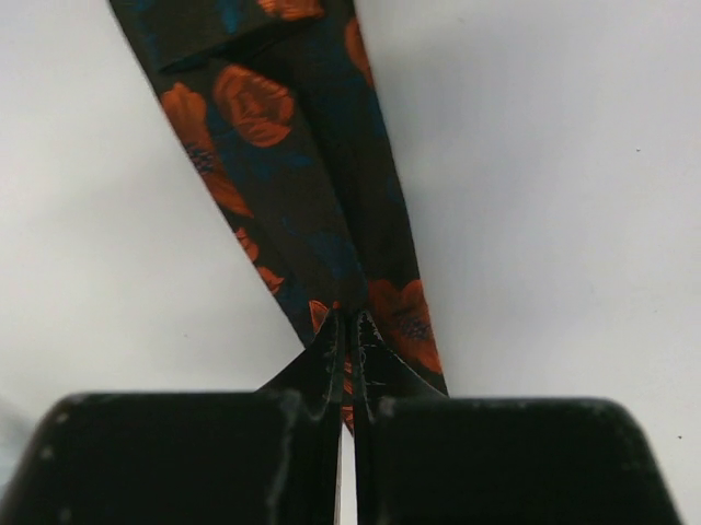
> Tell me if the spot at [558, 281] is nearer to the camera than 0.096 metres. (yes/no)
no
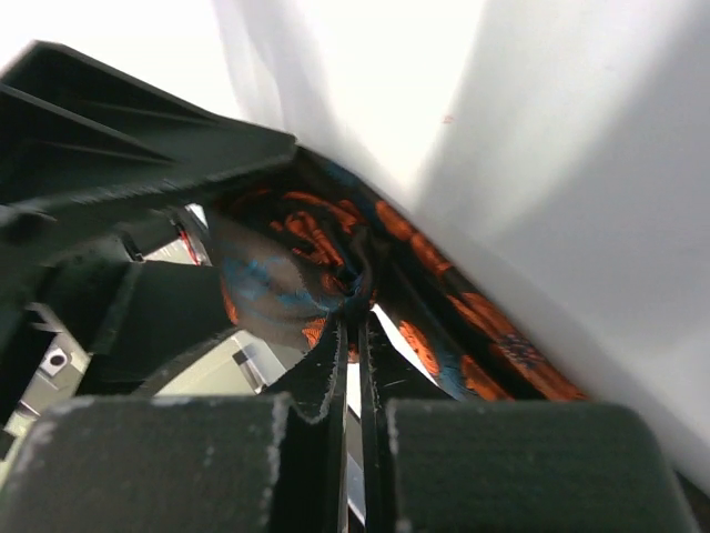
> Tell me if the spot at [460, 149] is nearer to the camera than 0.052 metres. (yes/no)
no
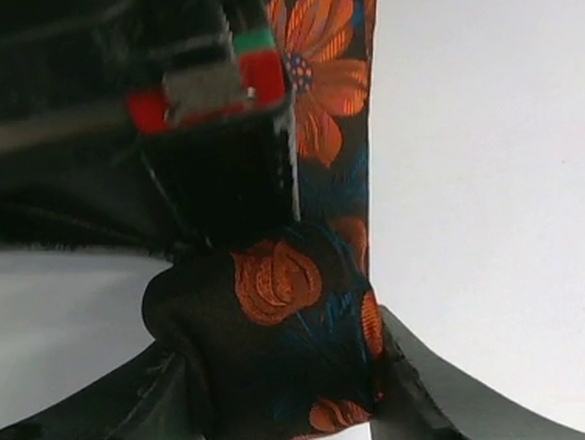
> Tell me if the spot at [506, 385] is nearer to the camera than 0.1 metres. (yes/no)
no
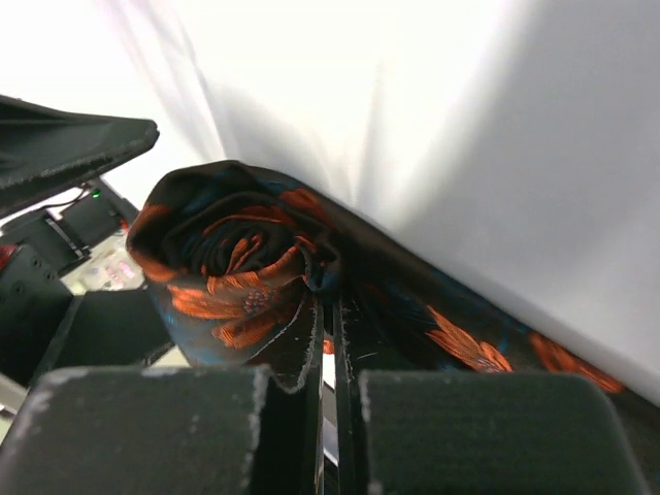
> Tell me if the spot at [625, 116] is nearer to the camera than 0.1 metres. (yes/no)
yes
